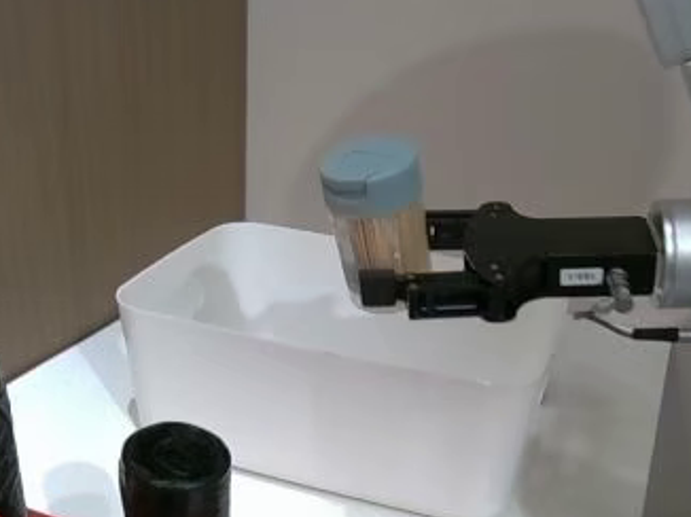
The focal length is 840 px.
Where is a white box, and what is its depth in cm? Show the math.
Location: (344, 399)
Edges: (119, 303), (530, 422)
Apparent size = sqrt((530 - 119)^2 + (422 - 303)^2) = 428 px
Physical size ≈ 27.6 cm
Depth = focal length * physical size / apparent size = 840 * 27.6 / 428 = 54.2 cm
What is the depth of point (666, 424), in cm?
89.9
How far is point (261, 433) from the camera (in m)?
0.560
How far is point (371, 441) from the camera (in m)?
0.533
